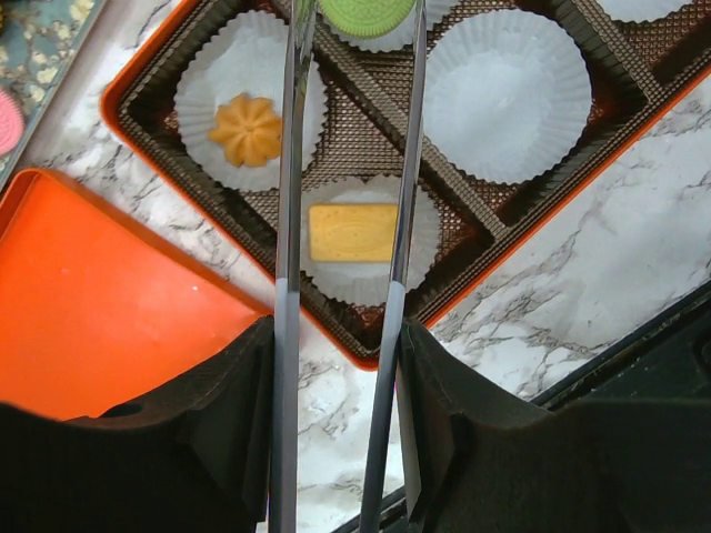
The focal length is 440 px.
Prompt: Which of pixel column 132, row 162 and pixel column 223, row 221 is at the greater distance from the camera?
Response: pixel column 132, row 162

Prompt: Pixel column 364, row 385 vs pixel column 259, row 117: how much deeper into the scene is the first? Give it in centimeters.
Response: 5.1

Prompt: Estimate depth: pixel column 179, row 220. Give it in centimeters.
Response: 27.9

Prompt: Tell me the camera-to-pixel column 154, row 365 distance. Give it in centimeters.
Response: 29.8

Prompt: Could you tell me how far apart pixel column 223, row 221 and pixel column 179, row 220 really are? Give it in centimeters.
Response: 6.5

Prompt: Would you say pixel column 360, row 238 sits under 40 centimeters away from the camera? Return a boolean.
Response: True

